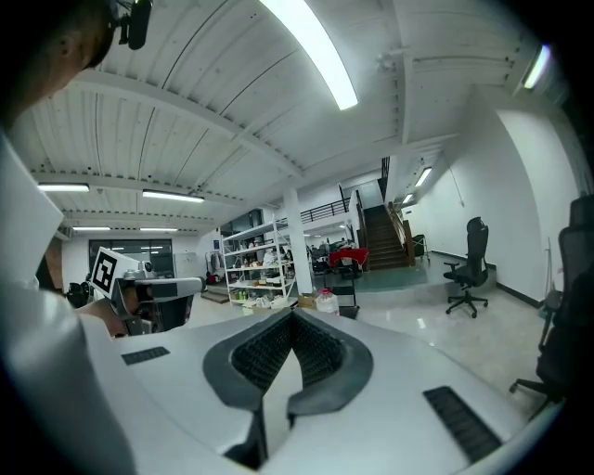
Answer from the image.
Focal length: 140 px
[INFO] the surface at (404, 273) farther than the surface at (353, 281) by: 69 centimetres.
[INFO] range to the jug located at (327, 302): 157 centimetres.
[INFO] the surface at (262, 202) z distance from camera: 358 centimetres.
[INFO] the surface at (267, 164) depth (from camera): 241 centimetres.
